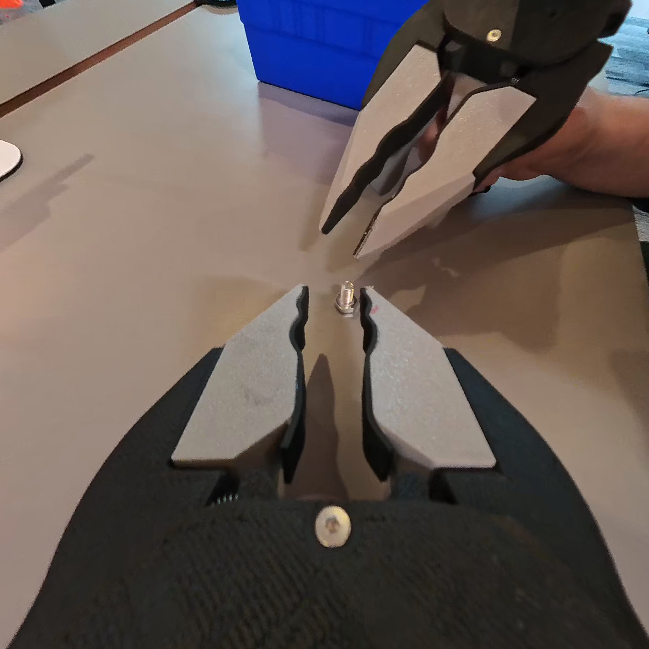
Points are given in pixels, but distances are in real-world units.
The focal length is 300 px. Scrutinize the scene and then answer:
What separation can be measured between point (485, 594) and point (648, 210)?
1.313ft

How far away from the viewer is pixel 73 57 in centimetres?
35.9

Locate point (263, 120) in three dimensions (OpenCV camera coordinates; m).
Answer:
(-0.062, -0.210, 0.307)

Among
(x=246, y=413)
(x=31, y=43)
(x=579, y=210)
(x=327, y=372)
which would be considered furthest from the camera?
(x=31, y=43)

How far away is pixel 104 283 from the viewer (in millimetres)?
208

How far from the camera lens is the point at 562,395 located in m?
0.17

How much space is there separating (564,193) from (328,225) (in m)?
0.25

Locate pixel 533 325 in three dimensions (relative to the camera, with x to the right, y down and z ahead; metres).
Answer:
(0.139, 0.001, 0.195)

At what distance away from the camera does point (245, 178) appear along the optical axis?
0.26 meters

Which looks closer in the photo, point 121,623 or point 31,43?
point 121,623

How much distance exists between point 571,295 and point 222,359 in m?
0.24

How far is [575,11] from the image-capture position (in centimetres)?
12.0

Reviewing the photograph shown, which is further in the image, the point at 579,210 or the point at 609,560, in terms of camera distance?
the point at 579,210

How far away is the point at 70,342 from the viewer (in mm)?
187

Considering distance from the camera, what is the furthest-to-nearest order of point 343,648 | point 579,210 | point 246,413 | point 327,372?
point 579,210 → point 327,372 → point 246,413 → point 343,648

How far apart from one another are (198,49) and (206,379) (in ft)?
1.59

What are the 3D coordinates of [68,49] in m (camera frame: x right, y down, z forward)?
(-0.310, -0.334, 0.370)

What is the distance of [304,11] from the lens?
262 millimetres

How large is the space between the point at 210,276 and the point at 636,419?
276mm

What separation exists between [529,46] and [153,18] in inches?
21.29

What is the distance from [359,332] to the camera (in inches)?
7.57

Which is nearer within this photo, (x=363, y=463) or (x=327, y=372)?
(x=363, y=463)

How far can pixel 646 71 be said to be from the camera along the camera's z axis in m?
2.04
